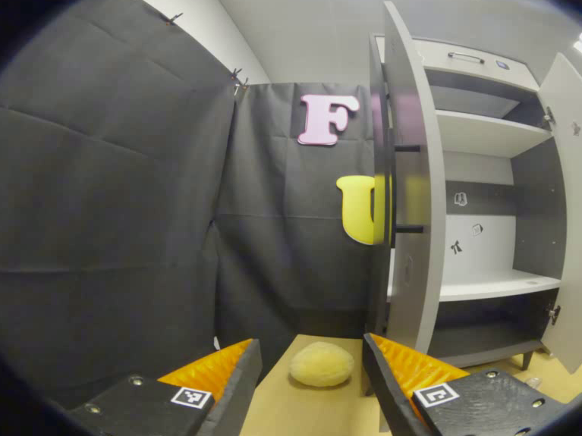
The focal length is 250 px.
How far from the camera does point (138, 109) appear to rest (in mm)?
602

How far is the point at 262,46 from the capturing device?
7.006ft

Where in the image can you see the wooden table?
[312, 433]

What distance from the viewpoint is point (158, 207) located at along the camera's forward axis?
719 mm

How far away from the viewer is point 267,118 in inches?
43.41

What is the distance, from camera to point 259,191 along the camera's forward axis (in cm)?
101.0

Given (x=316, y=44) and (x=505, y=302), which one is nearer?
(x=505, y=302)

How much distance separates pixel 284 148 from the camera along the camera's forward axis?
41.25 inches

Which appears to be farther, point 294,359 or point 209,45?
point 209,45

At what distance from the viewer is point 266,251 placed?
957 mm

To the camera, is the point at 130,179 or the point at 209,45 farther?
the point at 209,45

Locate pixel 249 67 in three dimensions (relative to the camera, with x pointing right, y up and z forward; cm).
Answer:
(-49.2, 184.5, 214.0)

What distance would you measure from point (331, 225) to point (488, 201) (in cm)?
59.5

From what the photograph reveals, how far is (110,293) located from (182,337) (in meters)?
0.348

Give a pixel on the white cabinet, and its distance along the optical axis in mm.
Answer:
(479, 168), 621 mm

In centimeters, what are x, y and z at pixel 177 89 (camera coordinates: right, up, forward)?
(-46.2, 56.9, 75.8)

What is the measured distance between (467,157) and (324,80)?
2843 mm

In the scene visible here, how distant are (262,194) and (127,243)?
0.585 metres

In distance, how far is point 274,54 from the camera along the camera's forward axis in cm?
229.0
